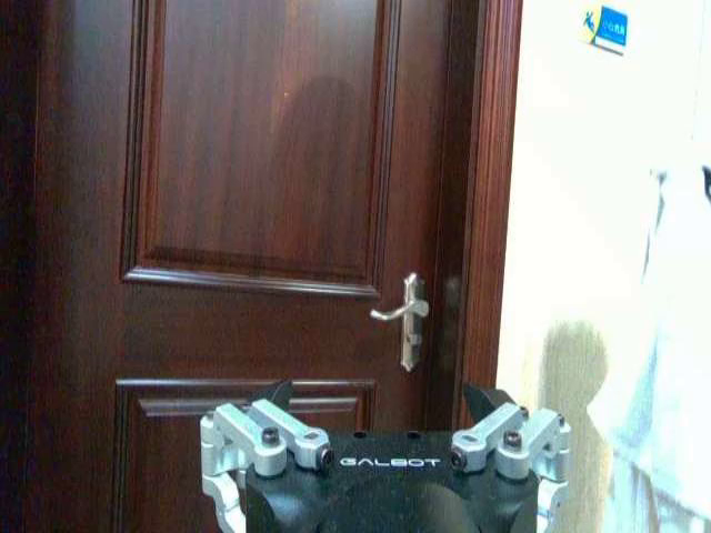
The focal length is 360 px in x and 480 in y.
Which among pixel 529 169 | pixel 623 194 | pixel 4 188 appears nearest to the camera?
pixel 4 188

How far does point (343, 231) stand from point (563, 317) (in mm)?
461

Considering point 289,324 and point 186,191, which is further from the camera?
point 289,324

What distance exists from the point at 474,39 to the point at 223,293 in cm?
57.0

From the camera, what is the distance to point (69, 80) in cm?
53.8

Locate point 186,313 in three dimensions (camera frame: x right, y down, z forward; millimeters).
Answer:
(-293, 53, 608)

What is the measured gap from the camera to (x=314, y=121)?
0.659 m

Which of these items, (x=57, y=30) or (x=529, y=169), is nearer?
(x=57, y=30)

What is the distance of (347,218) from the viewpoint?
685mm

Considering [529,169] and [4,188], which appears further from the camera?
[529,169]

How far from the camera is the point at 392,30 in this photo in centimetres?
69.6

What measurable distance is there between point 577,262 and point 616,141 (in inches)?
8.38

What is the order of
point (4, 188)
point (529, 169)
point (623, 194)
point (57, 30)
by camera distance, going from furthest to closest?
1. point (623, 194)
2. point (529, 169)
3. point (57, 30)
4. point (4, 188)

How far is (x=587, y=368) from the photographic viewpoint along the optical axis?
0.747 meters

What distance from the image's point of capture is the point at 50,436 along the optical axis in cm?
55.3

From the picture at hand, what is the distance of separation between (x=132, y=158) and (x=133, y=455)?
1.198ft

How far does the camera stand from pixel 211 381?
0.625 meters

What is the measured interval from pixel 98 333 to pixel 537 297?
0.774 metres

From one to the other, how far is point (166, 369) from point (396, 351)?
1.359 ft

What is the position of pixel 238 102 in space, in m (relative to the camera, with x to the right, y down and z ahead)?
(-0.209, -0.217, 0.617)

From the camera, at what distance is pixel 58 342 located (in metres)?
0.550

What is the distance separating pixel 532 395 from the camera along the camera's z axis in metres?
0.707

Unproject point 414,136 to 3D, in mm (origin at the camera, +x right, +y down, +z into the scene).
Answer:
(109, -202, 719)
